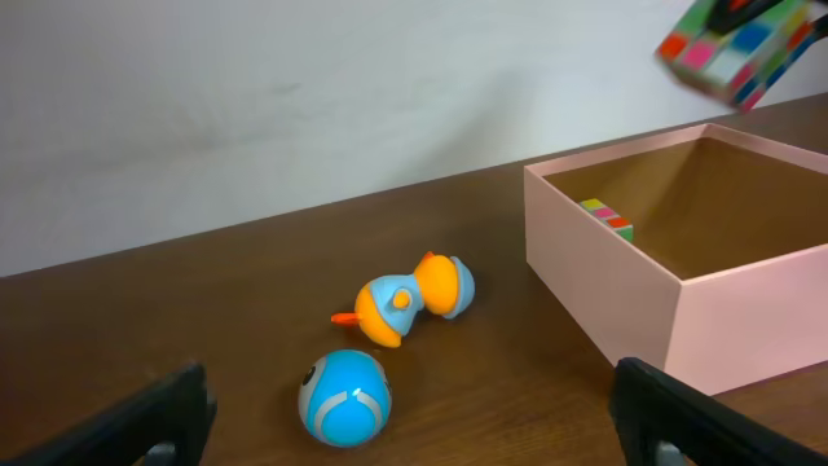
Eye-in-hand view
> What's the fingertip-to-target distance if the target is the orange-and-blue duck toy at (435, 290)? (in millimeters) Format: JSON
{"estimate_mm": 252}
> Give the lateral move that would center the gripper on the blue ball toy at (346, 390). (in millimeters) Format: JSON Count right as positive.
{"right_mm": -40}
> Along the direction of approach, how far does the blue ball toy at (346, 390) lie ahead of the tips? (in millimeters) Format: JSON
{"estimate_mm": 113}
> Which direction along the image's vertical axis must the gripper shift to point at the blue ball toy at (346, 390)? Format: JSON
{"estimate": "down"}
